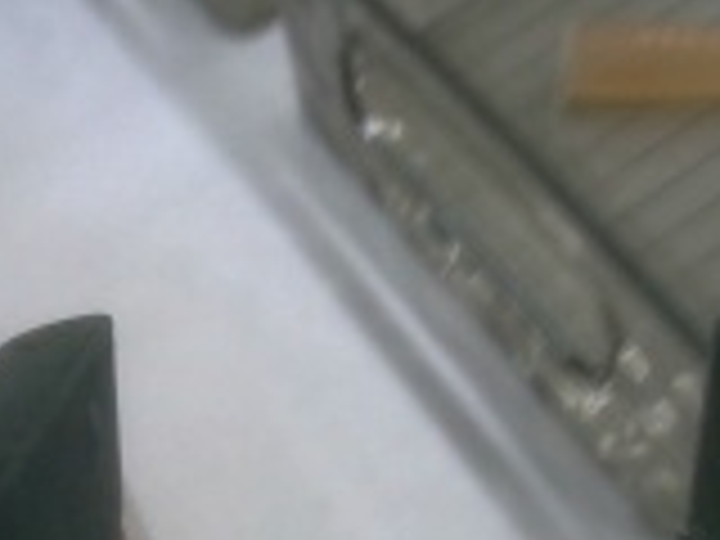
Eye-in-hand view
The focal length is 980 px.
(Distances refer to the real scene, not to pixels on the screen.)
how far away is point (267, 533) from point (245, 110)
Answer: About 11.5 cm.
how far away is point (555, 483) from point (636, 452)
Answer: About 2.8 cm.
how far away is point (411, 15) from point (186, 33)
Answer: About 6.4 cm.
